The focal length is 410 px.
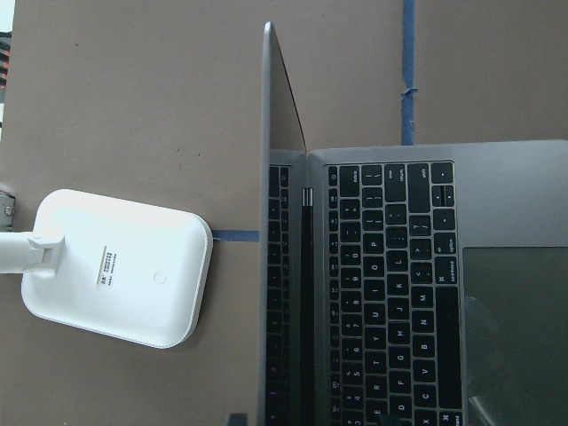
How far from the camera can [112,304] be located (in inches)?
14.16

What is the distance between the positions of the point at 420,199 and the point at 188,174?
20.7cm

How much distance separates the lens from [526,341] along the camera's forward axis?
317 millimetres

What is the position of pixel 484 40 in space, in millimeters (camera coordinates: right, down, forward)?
(170, -149, 350)

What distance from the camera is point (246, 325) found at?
0.359m

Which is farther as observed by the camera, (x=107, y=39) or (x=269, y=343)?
(x=107, y=39)

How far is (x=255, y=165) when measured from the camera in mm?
374

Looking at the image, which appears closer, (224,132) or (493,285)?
(493,285)

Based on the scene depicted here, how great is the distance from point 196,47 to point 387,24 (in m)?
0.178

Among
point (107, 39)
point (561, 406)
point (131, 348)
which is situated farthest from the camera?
point (107, 39)

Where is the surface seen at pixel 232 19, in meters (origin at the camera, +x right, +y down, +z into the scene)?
(-0.049, -0.186, 0.391)

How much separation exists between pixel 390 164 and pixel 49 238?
0.303 meters

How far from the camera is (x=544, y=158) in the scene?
12.92 inches

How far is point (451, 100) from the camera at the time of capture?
0.350 meters

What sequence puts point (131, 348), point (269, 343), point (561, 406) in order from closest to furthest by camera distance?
point (269, 343) < point (561, 406) < point (131, 348)

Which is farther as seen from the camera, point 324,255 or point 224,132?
point 224,132

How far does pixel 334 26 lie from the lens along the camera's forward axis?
37.4 cm

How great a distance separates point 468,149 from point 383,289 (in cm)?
13.4

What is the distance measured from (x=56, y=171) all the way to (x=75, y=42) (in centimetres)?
13.4

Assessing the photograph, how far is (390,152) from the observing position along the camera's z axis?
13.74 inches

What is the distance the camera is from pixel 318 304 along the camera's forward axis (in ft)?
1.131

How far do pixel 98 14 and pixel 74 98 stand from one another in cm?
8.9

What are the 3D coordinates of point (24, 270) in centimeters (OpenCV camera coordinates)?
(-21.4, 4.5, 33.9)
